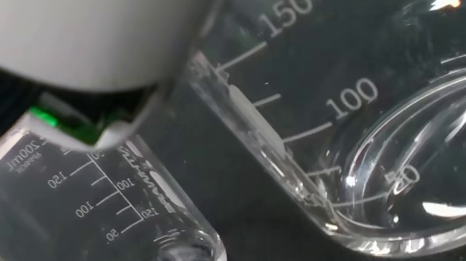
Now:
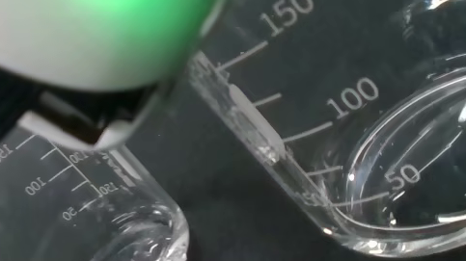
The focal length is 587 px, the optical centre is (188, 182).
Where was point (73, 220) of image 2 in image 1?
[116, 239]
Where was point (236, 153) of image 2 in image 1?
[265, 184]
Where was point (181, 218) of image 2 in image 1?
[219, 243]
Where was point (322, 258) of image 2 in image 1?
out of view
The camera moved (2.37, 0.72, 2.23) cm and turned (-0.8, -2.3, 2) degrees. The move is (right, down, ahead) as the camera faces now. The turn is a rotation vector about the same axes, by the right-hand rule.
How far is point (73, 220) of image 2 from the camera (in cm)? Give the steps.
In image 1: (116, 239)
Lens distortion: small
Corrected for the turn = (116, 239) rotated by (0.8, 2.3, -2) degrees = (142, 233)
Parallax in x = 142 − 73 = 69 px
Pixels from centre = 142 − 188 = -46 px
Depth = (focal length × move right − pixels from centre × move ahead) ÷ parallax = (587 × 2.37 − (-46) × 2.23) ÷ 69 = (1391.19 − (-102.58)) ÷ 69 = 1493.77 ÷ 69 = 21.6 cm
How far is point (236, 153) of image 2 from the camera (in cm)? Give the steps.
In image 1: (265, 184)
Lens distortion: small
Corrected for the turn = (265, 184) rotated by (0.8, 2.3, -2) degrees = (289, 173)
Parallax in x = 289 − 236 = 53 px
Pixels from centre = 289 − 188 = 101 px
Depth = (focal length × move right − pixels from centre × move ahead) ÷ parallax = (587 × 2.37 − 101 × 2.23) ÷ 53 = (1391.19 − 225.23) ÷ 53 = 1165.96 ÷ 53 = 22.0 cm
